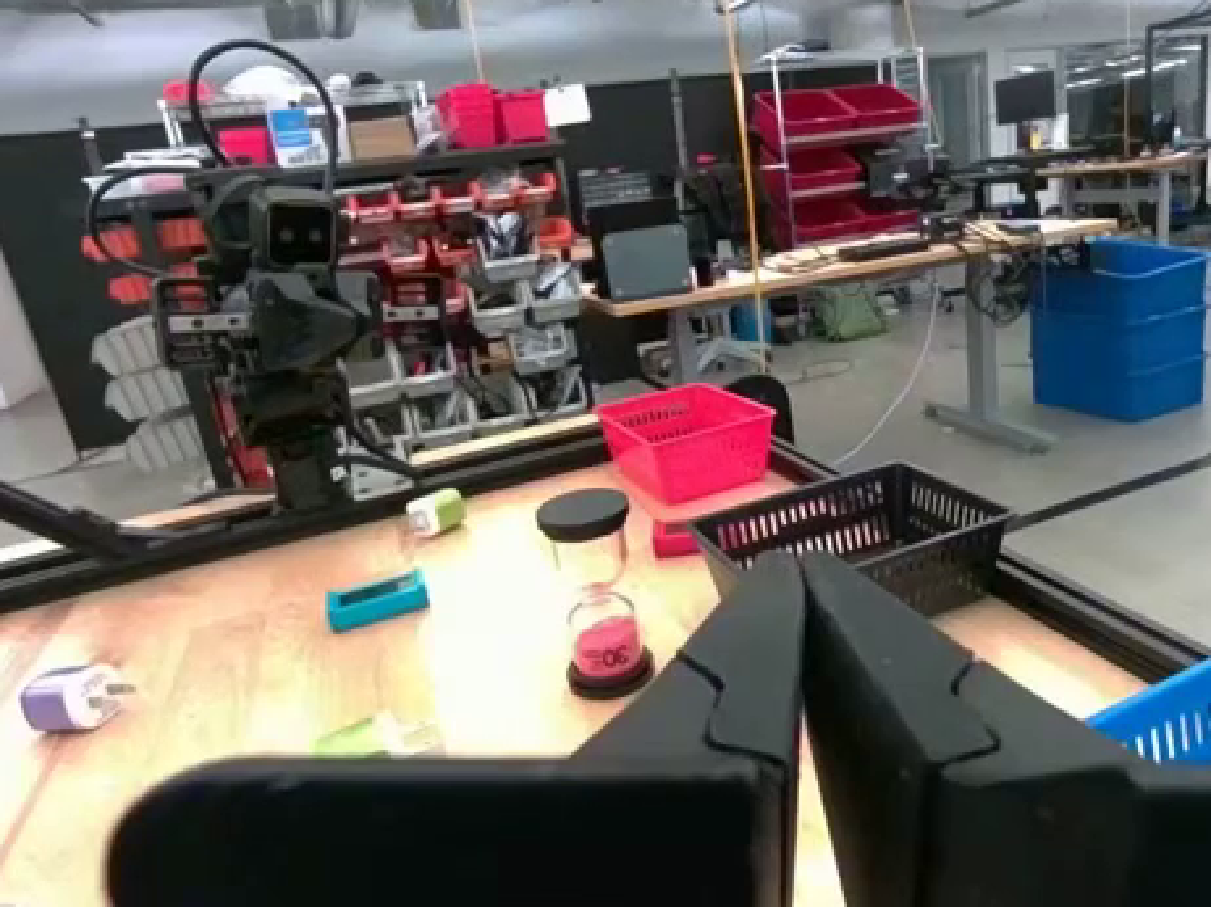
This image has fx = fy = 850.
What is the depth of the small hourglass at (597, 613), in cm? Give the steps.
Actual size: about 10.4 cm
Edge pixels: (579, 490), (610, 695)
Size in the image = sqrt((610 - 579)^2 + (695 - 490)^2) = 207 px
Depth = focal length * actual size / size in the image = 850 * 10.4 / 207 = 42.7 cm
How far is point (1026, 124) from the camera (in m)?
4.436
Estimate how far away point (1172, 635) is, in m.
0.389
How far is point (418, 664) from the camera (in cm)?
48.3
